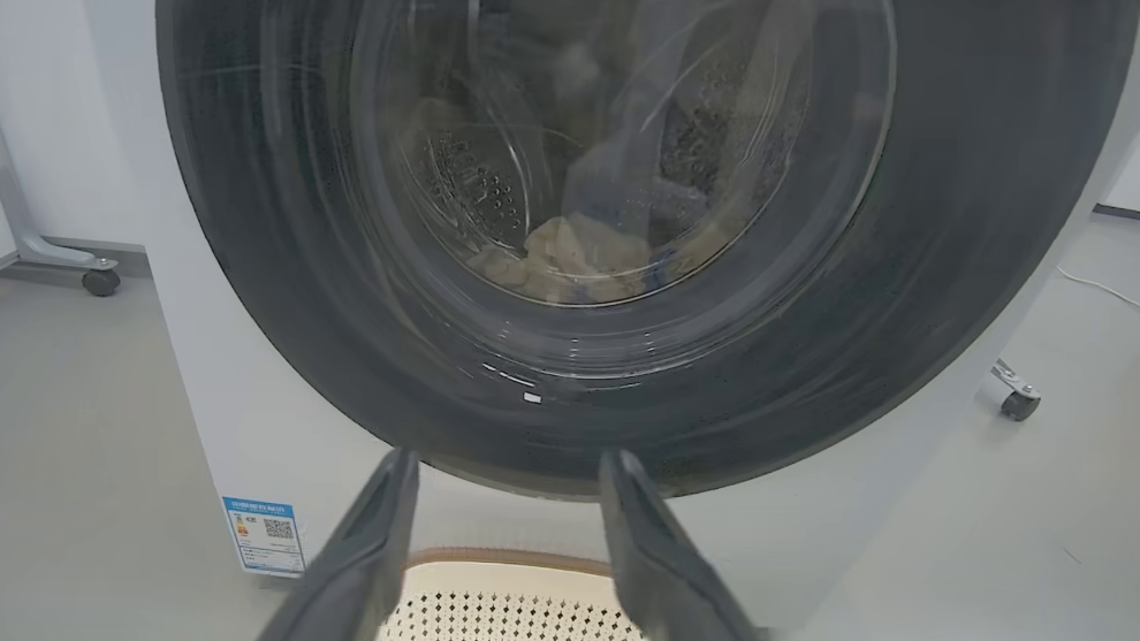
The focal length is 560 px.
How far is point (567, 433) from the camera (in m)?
0.41
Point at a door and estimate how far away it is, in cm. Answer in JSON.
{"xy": [982, 213], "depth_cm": 28.7}
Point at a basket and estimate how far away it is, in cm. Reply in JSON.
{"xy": [510, 574], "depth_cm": 49.7}
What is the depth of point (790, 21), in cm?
29.4
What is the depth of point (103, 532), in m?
0.66
